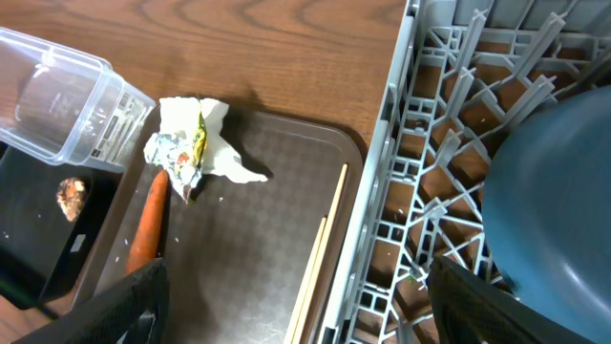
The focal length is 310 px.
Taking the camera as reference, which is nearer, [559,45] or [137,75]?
[559,45]

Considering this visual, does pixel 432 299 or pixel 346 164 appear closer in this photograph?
pixel 432 299

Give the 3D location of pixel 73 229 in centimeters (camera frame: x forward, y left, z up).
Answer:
(37.8, 28.2, -7.3)

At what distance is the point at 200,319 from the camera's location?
344 mm

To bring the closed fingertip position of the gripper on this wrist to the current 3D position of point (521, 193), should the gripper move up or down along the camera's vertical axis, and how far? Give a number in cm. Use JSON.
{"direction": "up", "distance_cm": 2.0}

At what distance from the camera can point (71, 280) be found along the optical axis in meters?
0.395

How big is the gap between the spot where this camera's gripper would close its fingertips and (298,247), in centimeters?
24.3

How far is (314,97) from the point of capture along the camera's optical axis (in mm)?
375

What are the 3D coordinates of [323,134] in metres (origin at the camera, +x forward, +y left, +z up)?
(0.355, -0.024, 0.041)

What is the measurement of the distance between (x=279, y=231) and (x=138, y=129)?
0.239 meters

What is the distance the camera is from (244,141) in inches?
15.04

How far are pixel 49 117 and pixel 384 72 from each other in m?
0.522

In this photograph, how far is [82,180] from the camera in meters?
0.438

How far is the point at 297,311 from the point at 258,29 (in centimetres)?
35.8

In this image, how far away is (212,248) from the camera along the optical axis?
361 millimetres

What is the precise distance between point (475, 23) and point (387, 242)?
0.205 meters

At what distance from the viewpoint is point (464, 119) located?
0.315 m

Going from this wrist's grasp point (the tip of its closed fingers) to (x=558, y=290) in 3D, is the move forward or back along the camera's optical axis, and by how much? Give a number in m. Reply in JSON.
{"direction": "forward", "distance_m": 0.094}

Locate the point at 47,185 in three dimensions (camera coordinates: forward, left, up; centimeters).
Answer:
(45.7, 38.1, -2.3)

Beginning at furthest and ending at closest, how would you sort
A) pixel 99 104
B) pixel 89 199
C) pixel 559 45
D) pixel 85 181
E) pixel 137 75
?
pixel 137 75 > pixel 85 181 > pixel 89 199 > pixel 99 104 > pixel 559 45

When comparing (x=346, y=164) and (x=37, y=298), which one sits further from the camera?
(x=37, y=298)

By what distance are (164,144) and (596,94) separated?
16.13 inches

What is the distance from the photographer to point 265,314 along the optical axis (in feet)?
1.069

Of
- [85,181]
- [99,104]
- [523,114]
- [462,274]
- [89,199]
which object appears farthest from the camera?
[85,181]

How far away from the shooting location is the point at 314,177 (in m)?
0.347

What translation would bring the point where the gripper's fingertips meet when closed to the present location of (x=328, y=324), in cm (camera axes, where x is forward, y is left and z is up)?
(12.3, -1.9, -7.4)

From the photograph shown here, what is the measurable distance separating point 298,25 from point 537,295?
37.7 centimetres
